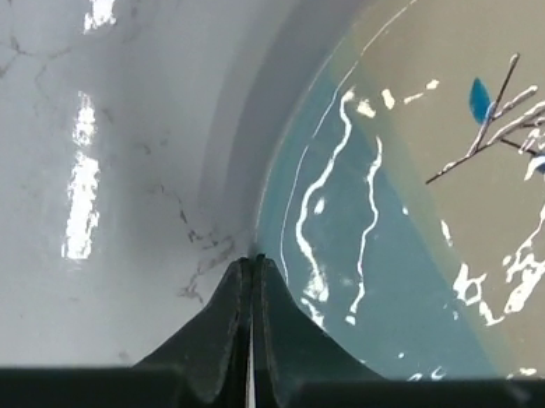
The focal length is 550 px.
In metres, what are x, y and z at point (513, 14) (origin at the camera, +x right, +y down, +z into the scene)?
(0.064, -0.050, 0.145)

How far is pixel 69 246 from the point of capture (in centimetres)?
15.3

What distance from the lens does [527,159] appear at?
0.531 ft

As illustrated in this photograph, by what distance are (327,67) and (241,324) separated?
78mm

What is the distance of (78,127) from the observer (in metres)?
0.141

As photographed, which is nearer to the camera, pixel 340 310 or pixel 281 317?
pixel 281 317

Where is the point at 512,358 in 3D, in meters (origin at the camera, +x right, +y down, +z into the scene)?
(0.084, 0.054, 0.193)

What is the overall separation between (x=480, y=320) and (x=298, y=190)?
0.080 m

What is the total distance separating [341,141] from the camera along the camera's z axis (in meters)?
0.152

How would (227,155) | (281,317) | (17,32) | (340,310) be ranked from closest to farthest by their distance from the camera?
(281,317) → (17,32) → (227,155) → (340,310)

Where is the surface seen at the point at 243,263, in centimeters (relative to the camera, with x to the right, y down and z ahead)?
(-0.7, 1.5, 14.1)

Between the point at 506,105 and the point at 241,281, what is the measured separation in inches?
3.57

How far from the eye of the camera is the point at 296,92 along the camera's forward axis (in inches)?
5.83

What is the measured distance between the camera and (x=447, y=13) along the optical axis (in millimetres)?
143

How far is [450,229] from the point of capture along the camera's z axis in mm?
167

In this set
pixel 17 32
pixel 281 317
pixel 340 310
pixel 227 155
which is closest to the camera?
pixel 281 317

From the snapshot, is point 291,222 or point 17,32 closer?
point 17,32

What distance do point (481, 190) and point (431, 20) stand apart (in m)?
0.053

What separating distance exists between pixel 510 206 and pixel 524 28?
52 mm

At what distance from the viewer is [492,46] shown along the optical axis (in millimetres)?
147

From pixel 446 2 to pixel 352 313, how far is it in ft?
0.310

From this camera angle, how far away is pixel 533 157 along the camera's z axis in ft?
0.531

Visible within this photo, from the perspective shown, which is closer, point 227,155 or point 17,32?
point 17,32
